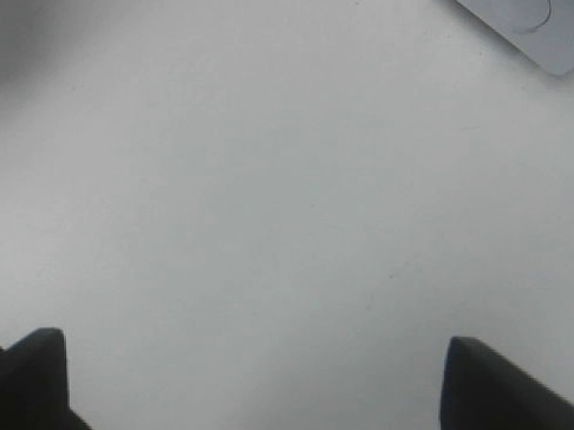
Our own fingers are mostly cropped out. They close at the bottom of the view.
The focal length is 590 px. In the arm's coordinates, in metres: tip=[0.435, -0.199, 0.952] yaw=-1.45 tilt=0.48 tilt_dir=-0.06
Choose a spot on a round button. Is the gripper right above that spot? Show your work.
Round button: at (513, 5)
Where the gripper would land: (227, 335)
Offset right in the image ≈ 0.149 m
Offset up in the image ≈ 0.174 m
Image right, in the arm's axes = (cos(yaw), sin(yaw)) = (cos(-1.45), sin(-1.45)) = (0.121, -0.993)
Image up, in the arm's axes = (-sin(yaw), cos(yaw)) = (0.993, 0.121)
Move = offset right × image right + offset up × image up = 0.149 × (0.121, -0.993) + 0.174 × (0.993, 0.121) = (0.191, -0.127) m
Goal = tip + move = (0.435, -0.199) + (0.191, -0.127) = (0.626, -0.326) m
Length of the move = √(0.191² + (-0.127)²) = 0.229 m
Lined up (within 0.02 m)? 0.229 ≥ 0.02, so no
